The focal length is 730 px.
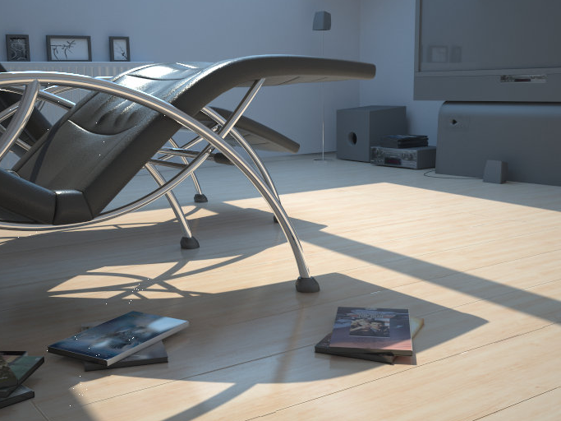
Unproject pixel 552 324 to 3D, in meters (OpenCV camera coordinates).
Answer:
(0.71, 0.30, 1.93)

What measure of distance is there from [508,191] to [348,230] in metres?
1.45

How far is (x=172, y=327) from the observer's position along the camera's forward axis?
1831mm

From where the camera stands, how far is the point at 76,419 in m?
1.39

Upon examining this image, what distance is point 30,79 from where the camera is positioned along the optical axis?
5.49 feet

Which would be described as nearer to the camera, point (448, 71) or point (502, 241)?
point (502, 241)

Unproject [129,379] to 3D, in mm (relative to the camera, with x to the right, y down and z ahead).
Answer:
(-332, 370, 1582)

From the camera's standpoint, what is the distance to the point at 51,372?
162cm

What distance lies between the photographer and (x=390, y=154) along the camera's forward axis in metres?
5.45

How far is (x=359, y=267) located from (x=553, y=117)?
94.8 inches

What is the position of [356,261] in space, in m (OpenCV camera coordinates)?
(0.27, 0.18, 2.61)

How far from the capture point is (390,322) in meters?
1.86

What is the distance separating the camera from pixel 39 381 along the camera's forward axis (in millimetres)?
1574

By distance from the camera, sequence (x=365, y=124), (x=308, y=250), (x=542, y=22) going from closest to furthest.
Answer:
(x=308, y=250) → (x=542, y=22) → (x=365, y=124)

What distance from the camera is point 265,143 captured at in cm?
349

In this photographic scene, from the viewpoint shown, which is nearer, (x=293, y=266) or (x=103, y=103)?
(x=103, y=103)

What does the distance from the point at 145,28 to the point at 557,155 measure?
9.52 feet

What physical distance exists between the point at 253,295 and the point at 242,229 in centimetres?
104

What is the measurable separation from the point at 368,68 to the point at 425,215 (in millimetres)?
1299

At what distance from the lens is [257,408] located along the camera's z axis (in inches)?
56.7

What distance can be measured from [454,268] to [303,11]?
3953 millimetres

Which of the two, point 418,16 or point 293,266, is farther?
point 418,16

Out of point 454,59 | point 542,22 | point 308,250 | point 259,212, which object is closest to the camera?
point 308,250
